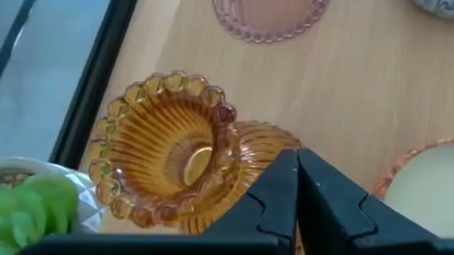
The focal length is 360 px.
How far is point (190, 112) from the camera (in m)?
0.093
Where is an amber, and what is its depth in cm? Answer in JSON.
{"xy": [180, 158], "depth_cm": 9.8}
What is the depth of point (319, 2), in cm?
19.2
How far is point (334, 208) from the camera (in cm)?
6.9
